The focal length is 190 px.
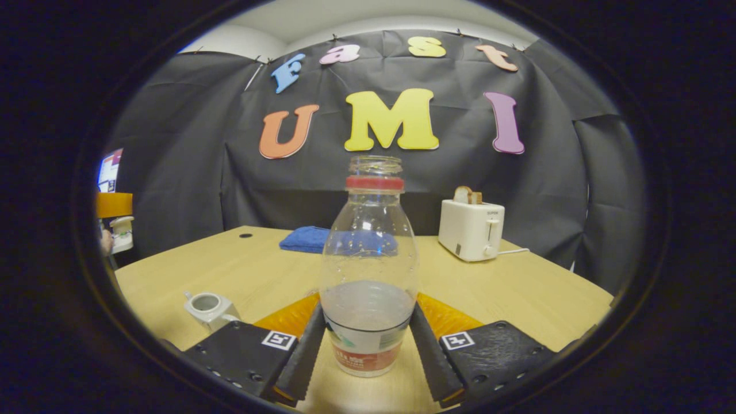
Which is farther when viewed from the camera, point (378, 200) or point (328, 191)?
point (328, 191)

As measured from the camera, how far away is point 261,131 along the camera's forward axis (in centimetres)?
74.1

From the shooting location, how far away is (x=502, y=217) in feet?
1.173

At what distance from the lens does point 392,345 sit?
0.324 feet

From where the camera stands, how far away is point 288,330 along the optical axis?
7.5 cm

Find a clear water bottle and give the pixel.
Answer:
(368, 276)

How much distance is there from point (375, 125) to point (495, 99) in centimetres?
47.9

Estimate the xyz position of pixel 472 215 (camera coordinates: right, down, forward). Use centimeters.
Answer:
(23.1, 0.9, 37.2)

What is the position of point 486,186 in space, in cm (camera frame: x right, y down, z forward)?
(39.2, -9.7, 52.8)

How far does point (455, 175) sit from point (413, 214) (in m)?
0.205

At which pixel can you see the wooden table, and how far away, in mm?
(517, 287), 234 mm

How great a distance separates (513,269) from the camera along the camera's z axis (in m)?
0.307

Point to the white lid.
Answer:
(122, 225)

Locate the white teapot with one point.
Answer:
(207,305)

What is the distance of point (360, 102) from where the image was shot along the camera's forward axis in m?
0.606

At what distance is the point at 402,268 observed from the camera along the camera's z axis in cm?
9.5

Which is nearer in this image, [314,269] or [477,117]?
[314,269]

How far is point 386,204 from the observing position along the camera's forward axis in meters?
0.099

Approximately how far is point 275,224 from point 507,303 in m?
0.814

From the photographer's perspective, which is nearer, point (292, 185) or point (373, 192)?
point (373, 192)

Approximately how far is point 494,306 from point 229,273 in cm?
48.2
